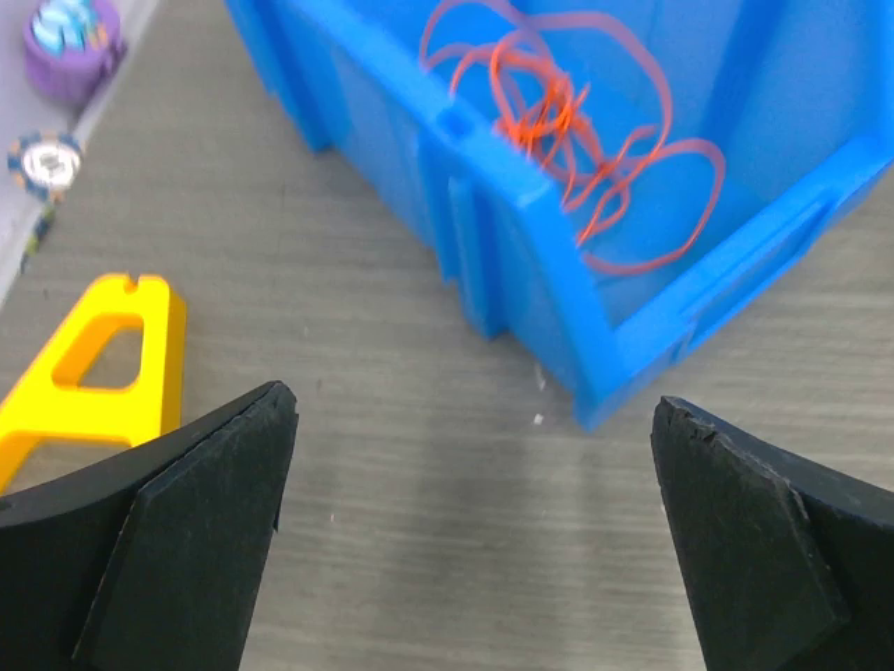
Q: So is the yellow triangular stand located at x=52, y=408 left of the fingers, or right of them?
A. right
B. left
A: B
Q: The blue bin located at x=788, y=69, left of the hand or right of it?
A. right
B. left
A: A
Q: In gripper-forward terms, how far away is the blue bin located at x=788, y=69 from the tips?
A. 9.2 centimeters
B. 13.2 centimeters
A: B
